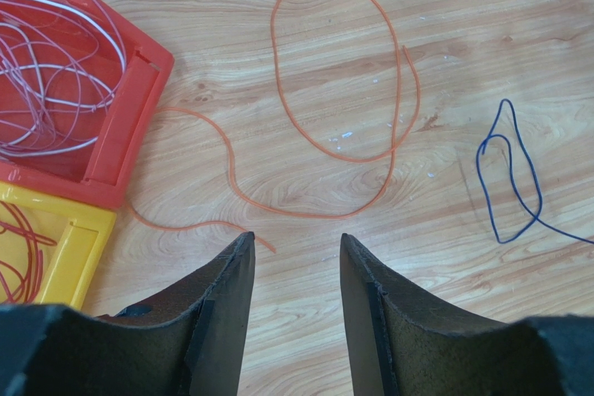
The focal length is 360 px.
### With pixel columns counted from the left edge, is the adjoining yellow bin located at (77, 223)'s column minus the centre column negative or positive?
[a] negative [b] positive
a

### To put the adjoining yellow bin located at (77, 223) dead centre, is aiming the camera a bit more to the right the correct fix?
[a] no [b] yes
a

